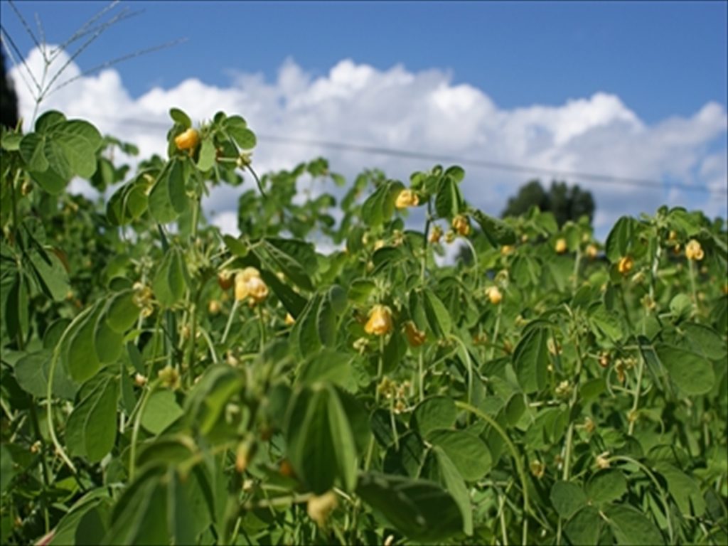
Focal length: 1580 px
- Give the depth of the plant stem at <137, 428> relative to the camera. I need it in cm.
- Roughly 96 cm.
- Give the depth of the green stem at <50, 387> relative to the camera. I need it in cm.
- Roughly 116 cm.
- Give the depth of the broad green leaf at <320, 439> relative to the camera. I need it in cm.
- Roughly 78 cm.
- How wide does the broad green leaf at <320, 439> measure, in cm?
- Roughly 3 cm.
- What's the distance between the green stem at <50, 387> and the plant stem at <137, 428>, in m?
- Roughly 0.22 m.
